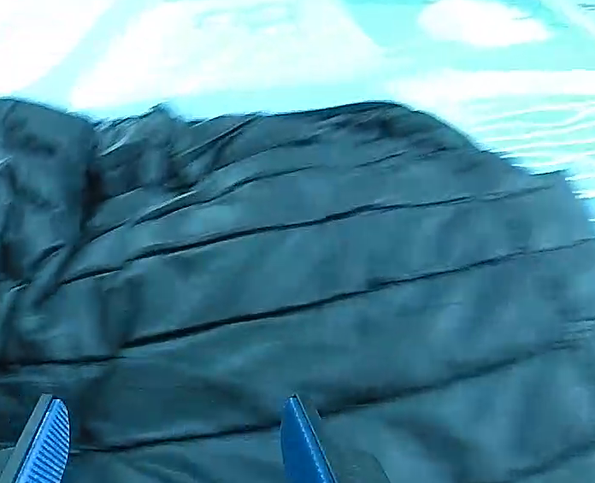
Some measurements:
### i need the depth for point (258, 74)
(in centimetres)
Point (258, 74) sits about 40.2 centimetres away.

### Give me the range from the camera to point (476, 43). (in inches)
The depth is 17.1 inches.

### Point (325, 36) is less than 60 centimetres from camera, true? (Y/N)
Y

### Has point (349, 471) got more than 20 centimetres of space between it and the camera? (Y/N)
N

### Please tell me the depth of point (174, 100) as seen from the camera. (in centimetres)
Roughly 38.1 centimetres from the viewpoint.

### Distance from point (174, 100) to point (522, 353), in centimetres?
About 30.1 centimetres.

